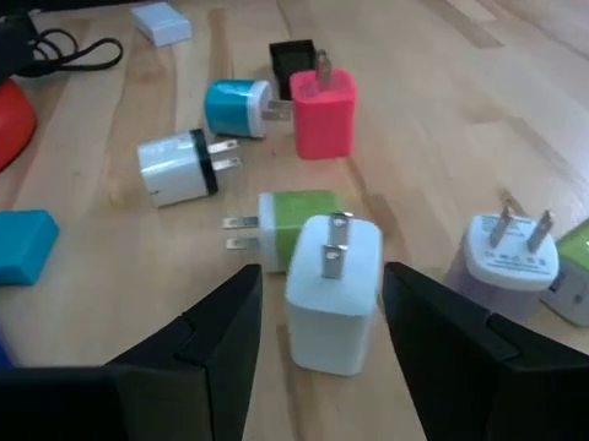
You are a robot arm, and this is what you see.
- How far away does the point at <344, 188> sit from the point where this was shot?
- ~8.5 inches
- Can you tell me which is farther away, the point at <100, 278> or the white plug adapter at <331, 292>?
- the point at <100, 278>
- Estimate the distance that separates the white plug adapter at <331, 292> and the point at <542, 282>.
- ~2.8 inches
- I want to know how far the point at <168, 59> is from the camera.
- ~13.0 inches
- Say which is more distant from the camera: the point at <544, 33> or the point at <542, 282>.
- the point at <544, 33>
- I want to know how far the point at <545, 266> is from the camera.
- ~5.3 inches
